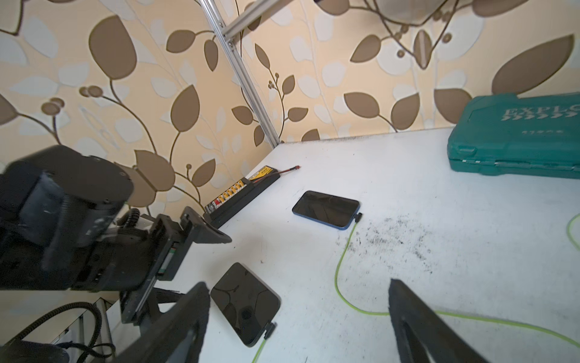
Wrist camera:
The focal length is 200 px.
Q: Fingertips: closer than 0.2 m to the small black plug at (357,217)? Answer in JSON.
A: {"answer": false}
